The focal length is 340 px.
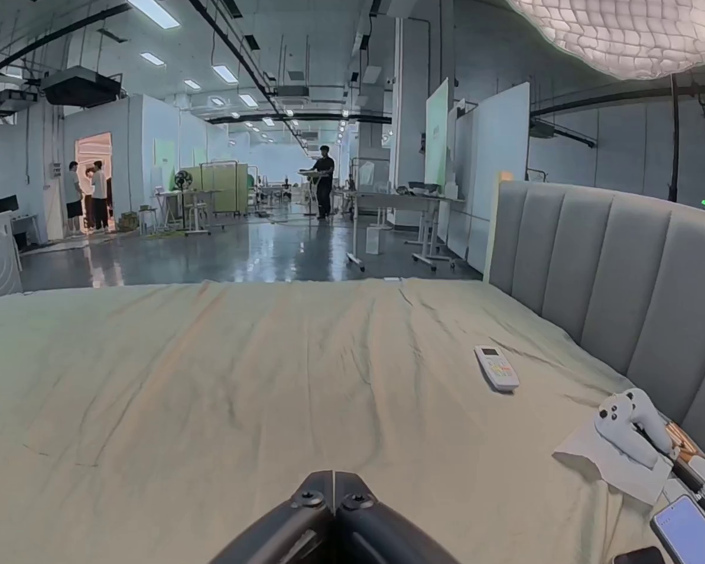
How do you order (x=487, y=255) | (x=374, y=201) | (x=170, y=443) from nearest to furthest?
(x=170, y=443) < (x=487, y=255) < (x=374, y=201)

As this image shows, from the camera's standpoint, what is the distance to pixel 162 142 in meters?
6.09

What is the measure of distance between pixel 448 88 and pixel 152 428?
13.443 ft

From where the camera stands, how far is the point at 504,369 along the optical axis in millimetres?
535

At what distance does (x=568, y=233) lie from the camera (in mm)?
698

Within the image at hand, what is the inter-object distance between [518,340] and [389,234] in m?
4.66

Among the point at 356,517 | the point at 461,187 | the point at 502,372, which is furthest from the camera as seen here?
the point at 461,187

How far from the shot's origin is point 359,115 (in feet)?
21.63

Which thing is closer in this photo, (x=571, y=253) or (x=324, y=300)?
(x=571, y=253)

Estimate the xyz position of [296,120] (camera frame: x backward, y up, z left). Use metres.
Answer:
(-6.574, 3.422, 1.118)

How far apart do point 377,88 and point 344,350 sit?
7.39m

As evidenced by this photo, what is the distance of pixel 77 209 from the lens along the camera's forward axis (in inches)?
215.16

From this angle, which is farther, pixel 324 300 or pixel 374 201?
pixel 374 201

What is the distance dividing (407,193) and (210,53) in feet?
19.16

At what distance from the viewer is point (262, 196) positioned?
6540mm

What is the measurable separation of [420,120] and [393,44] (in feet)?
6.63

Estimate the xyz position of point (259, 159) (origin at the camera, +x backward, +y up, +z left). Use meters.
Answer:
(-6.498, 2.546, 1.856)

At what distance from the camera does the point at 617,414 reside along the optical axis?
368mm

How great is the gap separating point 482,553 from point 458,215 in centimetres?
394.2

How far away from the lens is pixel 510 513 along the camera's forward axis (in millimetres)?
266

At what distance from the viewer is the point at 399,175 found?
5.66 metres

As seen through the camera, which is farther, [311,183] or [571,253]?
[311,183]

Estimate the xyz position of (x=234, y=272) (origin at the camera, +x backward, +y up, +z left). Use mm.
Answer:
(-3139, 114, 1137)
